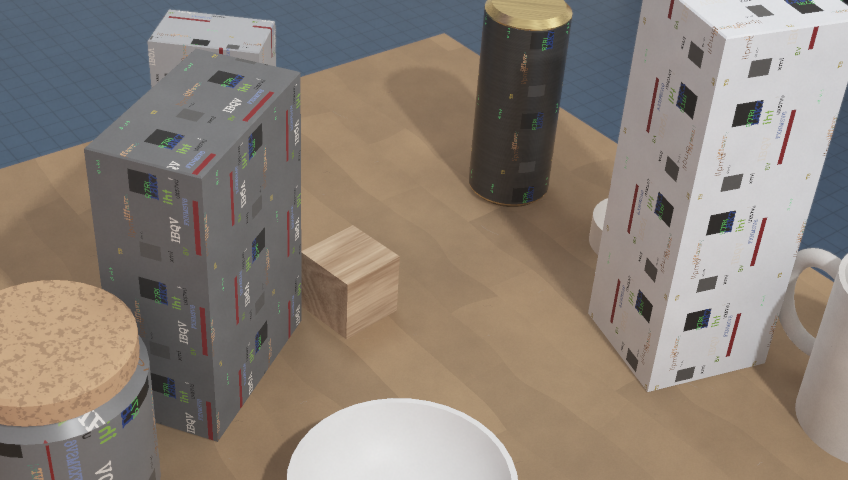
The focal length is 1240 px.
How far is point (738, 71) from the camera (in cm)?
55.7
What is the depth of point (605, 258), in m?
0.687
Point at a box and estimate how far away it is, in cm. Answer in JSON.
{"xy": [204, 230], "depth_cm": 54.4}
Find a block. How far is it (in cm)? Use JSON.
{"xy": [349, 281], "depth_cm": 67.0}
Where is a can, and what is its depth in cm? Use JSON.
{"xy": [518, 99], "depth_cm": 75.2}
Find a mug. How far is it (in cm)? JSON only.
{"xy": [826, 354], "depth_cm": 62.3}
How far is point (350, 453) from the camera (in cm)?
60.4
